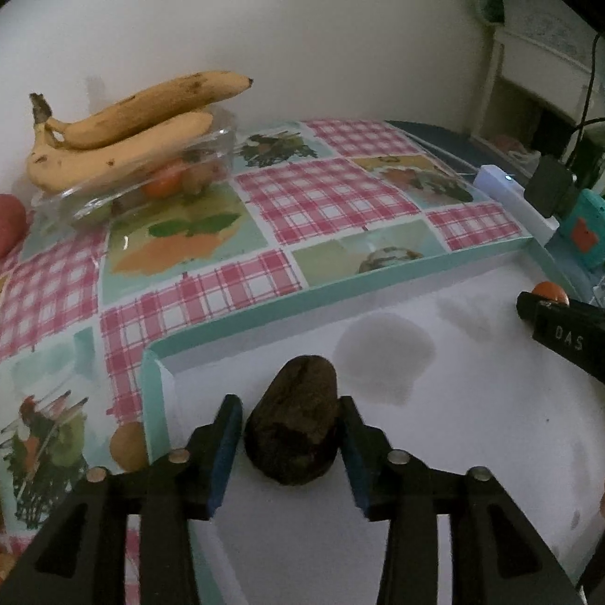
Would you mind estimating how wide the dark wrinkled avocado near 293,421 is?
0.034 metres

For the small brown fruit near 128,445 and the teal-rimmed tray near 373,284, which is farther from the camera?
the teal-rimmed tray

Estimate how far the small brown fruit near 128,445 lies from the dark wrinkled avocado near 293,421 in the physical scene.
0.073 metres

